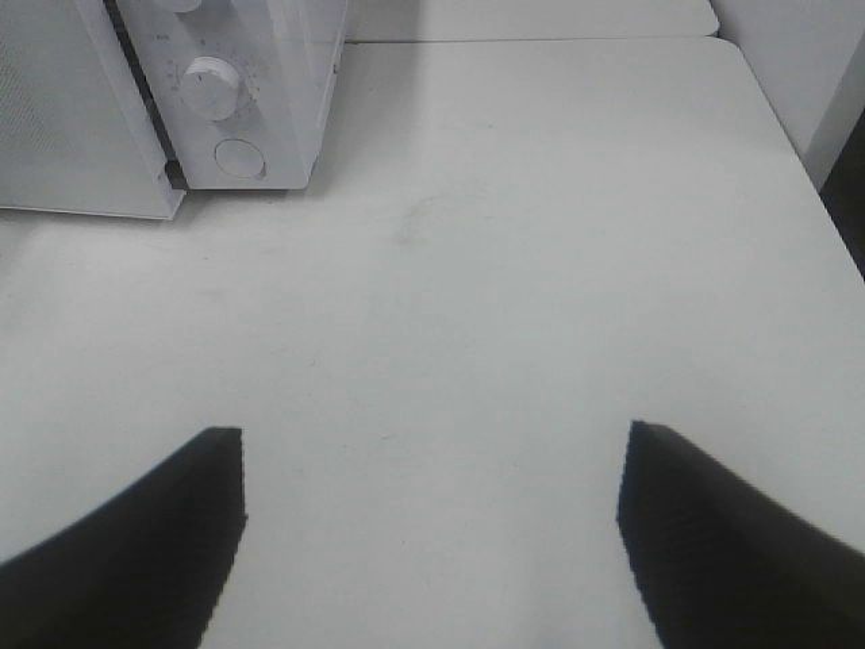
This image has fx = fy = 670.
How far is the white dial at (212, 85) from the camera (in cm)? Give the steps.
Real size ≈ 4.0 cm
Opposite edges: (199, 114), (225, 61)
Size in the image = √((225 − 199)² + (114 − 61)²) = 59 px
Depth = focal length × real size ÷ size in the image = 670 × 4.0 ÷ 59 = 45.4 cm
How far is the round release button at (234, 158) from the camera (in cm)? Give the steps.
Real size ≈ 3.7 cm
Opposite edges: (215, 158), (264, 158)
Size in the image = 264 − 215 = 49 px
Depth = focal length × real size ÷ size in the image = 670 × 3.7 ÷ 49 = 50.6 cm
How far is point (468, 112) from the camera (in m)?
0.614
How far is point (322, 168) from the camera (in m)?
0.566
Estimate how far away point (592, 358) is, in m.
0.436
